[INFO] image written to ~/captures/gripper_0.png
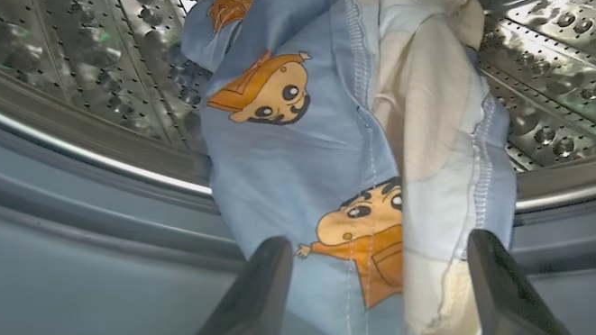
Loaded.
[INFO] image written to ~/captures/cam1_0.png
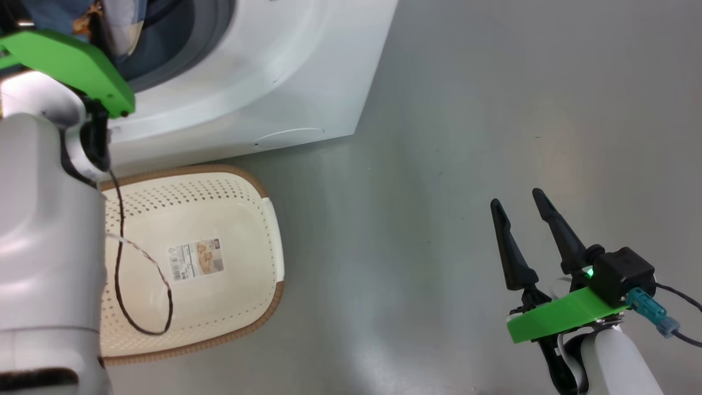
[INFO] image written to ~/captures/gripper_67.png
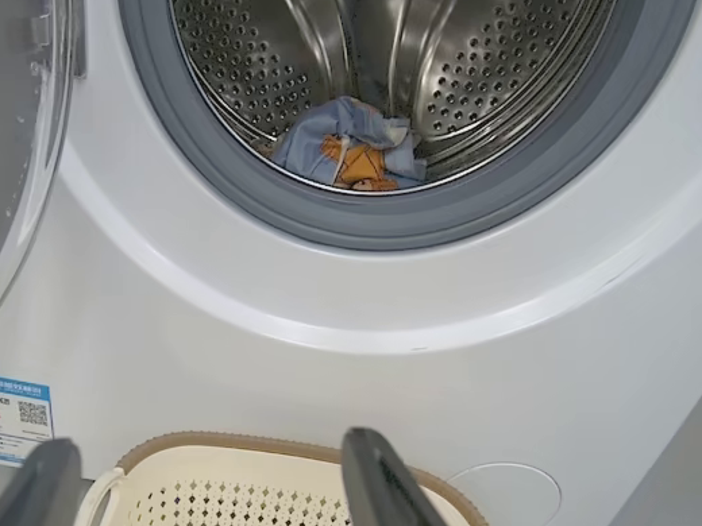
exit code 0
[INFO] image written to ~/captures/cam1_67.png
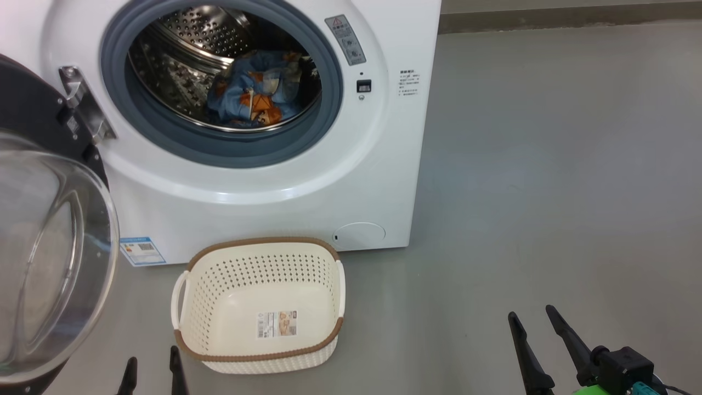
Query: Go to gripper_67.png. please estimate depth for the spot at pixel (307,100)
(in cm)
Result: 74.3 cm or so.
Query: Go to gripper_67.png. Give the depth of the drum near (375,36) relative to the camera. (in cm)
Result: The drum near (375,36) sits about 73.6 cm away.
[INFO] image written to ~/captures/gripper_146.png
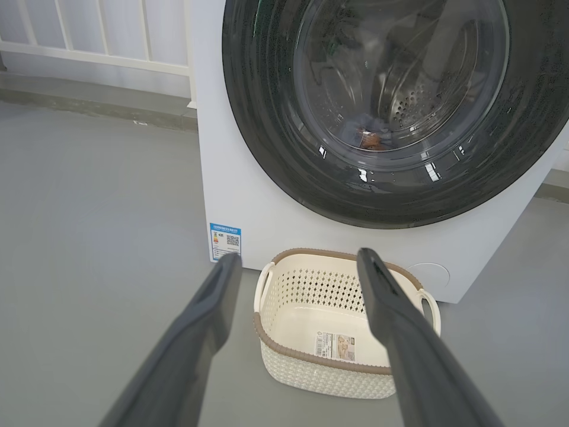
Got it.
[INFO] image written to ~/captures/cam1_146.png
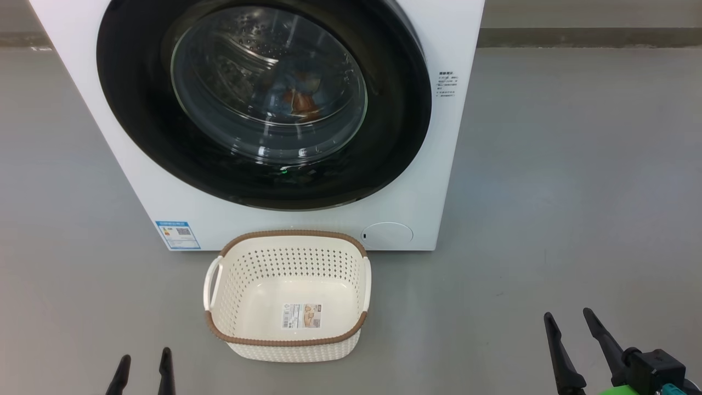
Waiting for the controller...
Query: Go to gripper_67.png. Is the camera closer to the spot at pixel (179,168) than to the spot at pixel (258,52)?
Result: yes
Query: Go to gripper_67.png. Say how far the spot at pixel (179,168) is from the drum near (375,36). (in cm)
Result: I'd say 37.2 cm.
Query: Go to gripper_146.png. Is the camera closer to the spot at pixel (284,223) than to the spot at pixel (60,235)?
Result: yes
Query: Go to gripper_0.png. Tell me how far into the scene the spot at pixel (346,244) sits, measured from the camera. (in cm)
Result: Somewhere near 16.7 cm.
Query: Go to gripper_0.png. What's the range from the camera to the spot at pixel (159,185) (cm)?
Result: About 19.5 cm from the camera.
